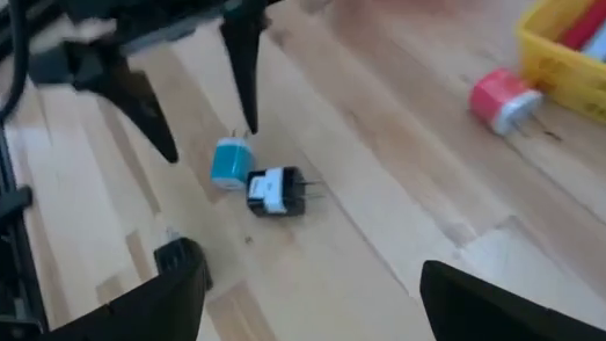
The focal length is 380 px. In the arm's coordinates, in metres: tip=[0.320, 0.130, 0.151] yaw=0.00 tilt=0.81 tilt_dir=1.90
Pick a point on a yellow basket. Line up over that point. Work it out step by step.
Yellow basket: at (597, 88)
Going straight down, the gripper lands at: (374, 328)
Error right in the image ≈ 0.150 m
Error up in the image ≈ 0.132 m
Image right, in the arm's axes = (cos(yaw), sin(yaw)) = (cos(0.00), sin(0.00)) = (1.000, 0.000)
Image up, in the arm's axes = (-sin(yaw), cos(yaw)) = (0.000, 1.000)
Move = error right · image right + error up · image up = 0.150 · (1.000, 0.000) + 0.132 · (0.000, 1.000) = (0.150, 0.132) m
New position = tip + move = (0.320, 0.130) + (0.150, 0.132) = (0.470, 0.262) m
Distance to move = √(0.150² + 0.132²) = 0.200 m
Already lined up (within 0.02 m)? 0.200 ≥ 0.02, so no
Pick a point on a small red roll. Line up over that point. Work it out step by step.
Small red roll: at (589, 23)
Going straight down, the gripper lands at: (374, 328)
Error right in the image ≈ 0.158 m
Error up in the image ≈ 0.181 m
Image right, in the arm's axes = (cos(yaw), sin(yaw)) = (cos(0.00), sin(0.00)) = (1.000, 0.000)
Image up, in the arm's axes = (-sin(yaw), cos(yaw)) = (0.000, 1.000)
Move = error right · image right + error up · image up = 0.158 · (1.000, 0.000) + 0.181 · (0.000, 1.000) = (0.158, 0.181) m
New position = tip + move = (0.320, 0.130) + (0.158, 0.181) = (0.478, 0.311) m
Distance to move = √(0.158² + 0.181²) = 0.240 m
Already lined up (within 0.02 m)? 0.240 ≥ 0.02, so no
